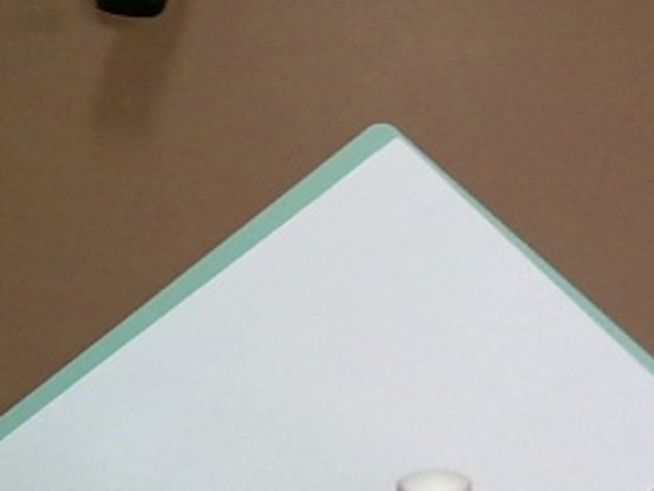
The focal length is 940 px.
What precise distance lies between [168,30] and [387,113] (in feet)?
0.431

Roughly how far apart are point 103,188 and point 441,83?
0.578ft

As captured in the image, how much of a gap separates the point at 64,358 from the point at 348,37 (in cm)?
21.7

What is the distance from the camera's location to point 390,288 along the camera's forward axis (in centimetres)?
44.0

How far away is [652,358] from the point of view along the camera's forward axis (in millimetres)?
403

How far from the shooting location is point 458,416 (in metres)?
0.406

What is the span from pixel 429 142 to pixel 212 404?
0.166 m

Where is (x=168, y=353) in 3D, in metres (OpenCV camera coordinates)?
(-0.070, 0.049, 0.443)

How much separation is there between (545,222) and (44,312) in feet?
0.779

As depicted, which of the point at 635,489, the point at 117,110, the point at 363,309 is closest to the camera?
the point at 635,489

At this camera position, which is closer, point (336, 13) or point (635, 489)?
point (635, 489)

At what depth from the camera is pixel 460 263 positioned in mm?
441

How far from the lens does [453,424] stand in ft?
1.328

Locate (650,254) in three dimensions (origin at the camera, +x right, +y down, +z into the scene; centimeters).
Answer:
(15.2, 0.3, 42.8)

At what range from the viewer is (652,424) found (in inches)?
15.32

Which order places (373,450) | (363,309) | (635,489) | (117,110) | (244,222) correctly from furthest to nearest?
(117,110) > (244,222) > (363,309) > (373,450) > (635,489)

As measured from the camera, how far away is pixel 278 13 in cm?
52.9

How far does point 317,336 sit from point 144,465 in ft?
0.302

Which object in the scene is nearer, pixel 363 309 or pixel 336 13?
pixel 363 309

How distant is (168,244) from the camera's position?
47.2 centimetres

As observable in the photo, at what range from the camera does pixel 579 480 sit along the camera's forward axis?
1.258 feet

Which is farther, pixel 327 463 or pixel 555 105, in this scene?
pixel 555 105

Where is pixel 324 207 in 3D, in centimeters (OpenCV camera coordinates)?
(0.0, -1.8, 46.6)
